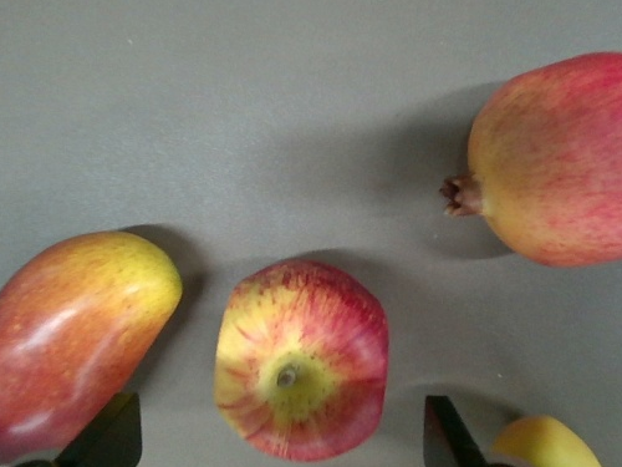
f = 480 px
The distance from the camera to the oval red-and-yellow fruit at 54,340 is 7.0 inches.
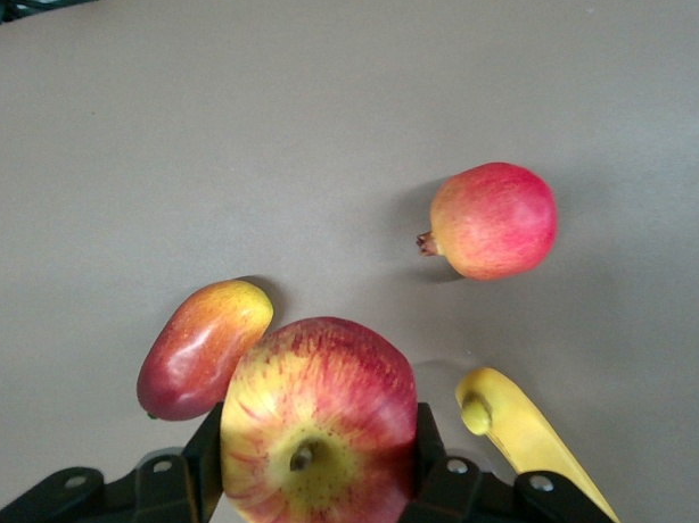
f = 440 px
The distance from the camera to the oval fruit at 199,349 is 11.5 inches.
